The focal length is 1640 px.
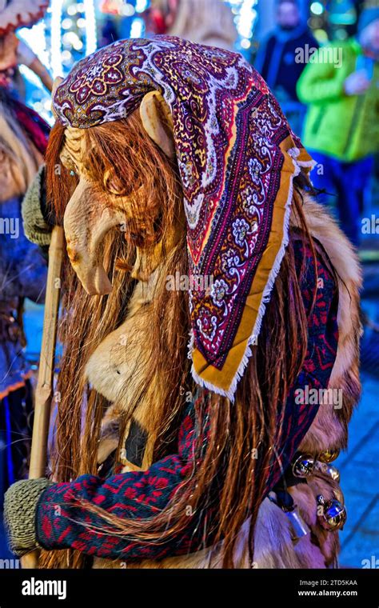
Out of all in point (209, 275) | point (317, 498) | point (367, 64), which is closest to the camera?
point (209, 275)

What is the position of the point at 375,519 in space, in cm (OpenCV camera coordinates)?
(53, 62, 471)

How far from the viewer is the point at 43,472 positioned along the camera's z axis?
12.1ft

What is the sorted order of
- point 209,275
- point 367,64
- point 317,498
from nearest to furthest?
point 209,275 < point 317,498 < point 367,64

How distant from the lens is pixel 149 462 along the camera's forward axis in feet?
10.7

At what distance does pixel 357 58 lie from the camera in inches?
173

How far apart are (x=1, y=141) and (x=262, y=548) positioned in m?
1.84

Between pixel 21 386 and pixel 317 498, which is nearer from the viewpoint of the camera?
pixel 317 498

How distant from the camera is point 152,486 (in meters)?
3.05

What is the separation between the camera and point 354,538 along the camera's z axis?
481cm

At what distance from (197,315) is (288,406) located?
0.28m

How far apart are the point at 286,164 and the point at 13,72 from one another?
1.89 m

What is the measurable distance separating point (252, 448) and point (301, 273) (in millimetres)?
344

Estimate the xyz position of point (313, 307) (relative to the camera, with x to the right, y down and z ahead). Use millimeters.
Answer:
(237, 7, 3148)

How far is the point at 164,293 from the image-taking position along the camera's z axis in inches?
128

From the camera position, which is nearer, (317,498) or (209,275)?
(209,275)

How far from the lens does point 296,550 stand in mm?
3400

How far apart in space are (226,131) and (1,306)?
2101 millimetres

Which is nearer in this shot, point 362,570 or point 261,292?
point 261,292

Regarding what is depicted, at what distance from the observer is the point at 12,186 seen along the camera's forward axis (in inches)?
186

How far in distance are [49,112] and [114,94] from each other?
6.26ft

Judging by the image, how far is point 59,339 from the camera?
3.87 metres

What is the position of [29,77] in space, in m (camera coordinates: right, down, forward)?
(-0.47, -0.66, 4.76)
